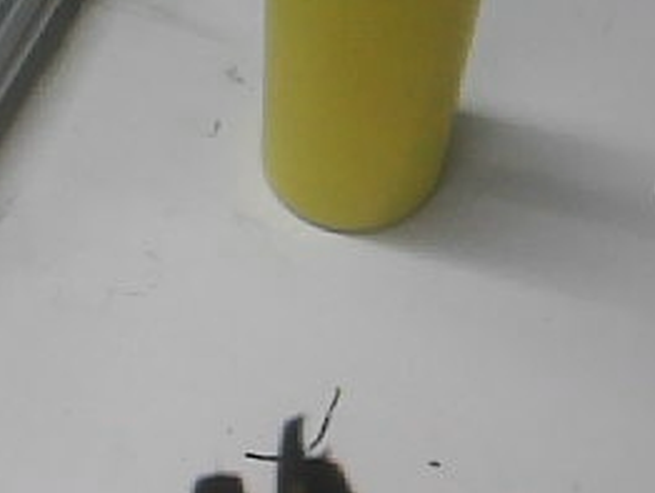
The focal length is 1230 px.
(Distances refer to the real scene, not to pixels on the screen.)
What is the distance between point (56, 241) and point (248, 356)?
0.077 meters

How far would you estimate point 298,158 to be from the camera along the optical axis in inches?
15.52

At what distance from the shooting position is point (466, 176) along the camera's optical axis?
433 mm

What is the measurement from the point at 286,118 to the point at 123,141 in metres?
0.075

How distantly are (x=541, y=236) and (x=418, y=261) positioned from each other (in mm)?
43

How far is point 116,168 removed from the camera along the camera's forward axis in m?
0.423

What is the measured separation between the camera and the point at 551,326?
40.2 cm

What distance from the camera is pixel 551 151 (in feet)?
1.447

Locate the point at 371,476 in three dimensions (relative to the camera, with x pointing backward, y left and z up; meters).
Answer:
(-0.370, -0.013, -0.069)

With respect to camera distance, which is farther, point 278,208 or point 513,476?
point 278,208

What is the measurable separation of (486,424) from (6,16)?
0.207 meters

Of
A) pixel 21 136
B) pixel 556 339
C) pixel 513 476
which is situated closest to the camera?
pixel 513 476

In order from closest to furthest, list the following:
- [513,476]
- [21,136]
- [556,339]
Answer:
[513,476] < [556,339] < [21,136]

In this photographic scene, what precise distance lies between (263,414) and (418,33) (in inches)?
4.94

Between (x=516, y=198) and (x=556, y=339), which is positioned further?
(x=516, y=198)

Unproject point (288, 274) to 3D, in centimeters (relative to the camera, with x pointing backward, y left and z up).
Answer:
(-40.6, 1.3, -0.9)

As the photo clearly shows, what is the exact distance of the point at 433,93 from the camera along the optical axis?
366 mm

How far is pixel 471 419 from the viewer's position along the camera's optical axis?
382mm

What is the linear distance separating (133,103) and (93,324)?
90 millimetres

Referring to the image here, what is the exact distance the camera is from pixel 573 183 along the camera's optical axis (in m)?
0.434

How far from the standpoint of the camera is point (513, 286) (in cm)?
40.9

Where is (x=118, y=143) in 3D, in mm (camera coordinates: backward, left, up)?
(-429, 73, 36)

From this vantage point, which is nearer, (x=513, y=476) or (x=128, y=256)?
(x=513, y=476)
